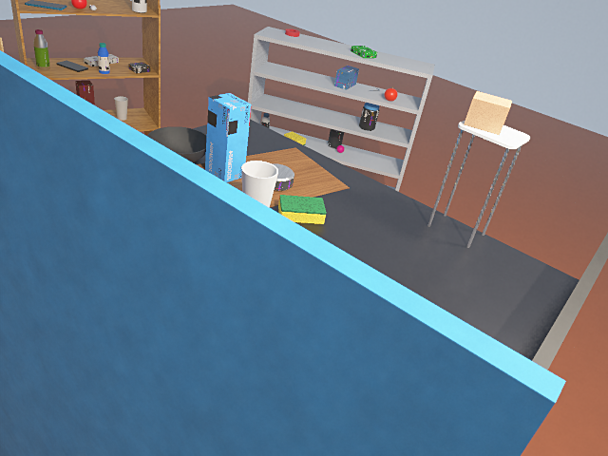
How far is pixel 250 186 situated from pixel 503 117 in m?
0.54

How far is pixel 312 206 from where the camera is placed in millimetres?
1160

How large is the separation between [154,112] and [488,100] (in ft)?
6.85

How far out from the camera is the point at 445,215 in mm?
1282

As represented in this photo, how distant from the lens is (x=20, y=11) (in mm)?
2130

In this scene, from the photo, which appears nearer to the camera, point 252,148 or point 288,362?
point 288,362

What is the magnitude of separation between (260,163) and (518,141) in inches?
21.26

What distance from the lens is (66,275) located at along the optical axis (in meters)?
0.62

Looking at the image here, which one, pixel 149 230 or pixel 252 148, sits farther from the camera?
pixel 252 148

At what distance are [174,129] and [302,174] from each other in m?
0.35

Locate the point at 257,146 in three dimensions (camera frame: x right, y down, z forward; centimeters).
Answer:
(-13.0, -22.9, 144.8)

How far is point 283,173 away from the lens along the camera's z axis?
49.73 inches

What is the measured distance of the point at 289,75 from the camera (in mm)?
2502

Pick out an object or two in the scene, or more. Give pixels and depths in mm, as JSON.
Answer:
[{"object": "sponge", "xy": [302, 209], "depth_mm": 1144}, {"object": "box", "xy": [227, 136], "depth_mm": 1180}, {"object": "cup", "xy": [259, 185], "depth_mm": 1071}]

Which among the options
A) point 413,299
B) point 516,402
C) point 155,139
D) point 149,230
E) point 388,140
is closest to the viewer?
point 516,402

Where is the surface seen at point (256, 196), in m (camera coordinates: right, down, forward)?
(-0.099, -0.067, 1.088)

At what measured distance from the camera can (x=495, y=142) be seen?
104.5cm

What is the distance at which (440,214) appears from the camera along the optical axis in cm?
128.8
